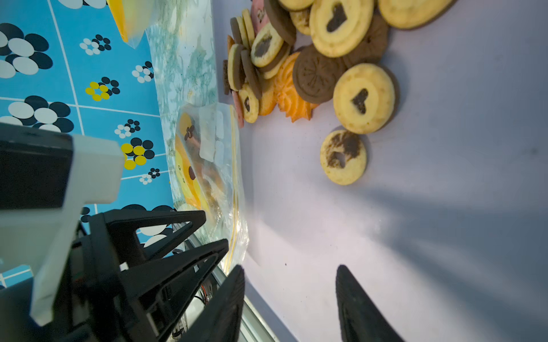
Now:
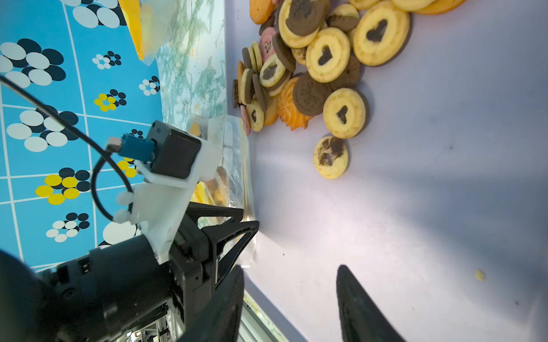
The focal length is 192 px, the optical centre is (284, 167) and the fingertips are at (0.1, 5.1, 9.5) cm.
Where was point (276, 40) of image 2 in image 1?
[269, 1]
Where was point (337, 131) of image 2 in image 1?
[352, 124]
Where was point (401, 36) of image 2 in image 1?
out of view
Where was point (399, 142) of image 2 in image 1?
[444, 140]
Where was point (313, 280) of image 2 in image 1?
[320, 297]
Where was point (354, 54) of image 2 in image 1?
[379, 12]
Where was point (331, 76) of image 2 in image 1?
[345, 47]
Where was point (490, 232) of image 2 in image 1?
out of view
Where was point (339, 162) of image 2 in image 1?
[354, 164]
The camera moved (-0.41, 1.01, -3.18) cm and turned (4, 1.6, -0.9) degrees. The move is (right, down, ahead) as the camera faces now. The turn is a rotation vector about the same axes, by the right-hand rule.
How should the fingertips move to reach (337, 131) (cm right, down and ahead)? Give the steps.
Same point in image 1: (352, 124)
Lens distortion: small
With the camera's turn undone = (352, 124) rotated by (-4, -1.6, 0.9) degrees = (346, 139)
Parallax in x = 346 - 337 = 9 px, too small to triangulate
Depth by eye: about 13.3 cm
Right of the camera: about 3.7 cm
Down from the camera: about -2.3 cm
Offset = (right, down, depth) - fingertips = (3.7, -2.3, 13.3) - (0.1, 5.1, 9.5) = (3.6, -7.4, 3.8) cm
If I closed now, would that point be between the fingertips? no
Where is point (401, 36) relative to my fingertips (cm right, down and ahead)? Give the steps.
Same point in image 1: out of view, so can't triangulate
Depth by eye: about 10.1 cm
Right of the camera: about 6.1 cm
Down from the camera: about -6.5 cm
Offset = (right, down, depth) - fingertips = (6.1, -6.5, 10.1) - (0.1, 5.1, 9.5) = (6.0, -11.6, 0.6) cm
If I closed now, would that point be between the fingertips? no
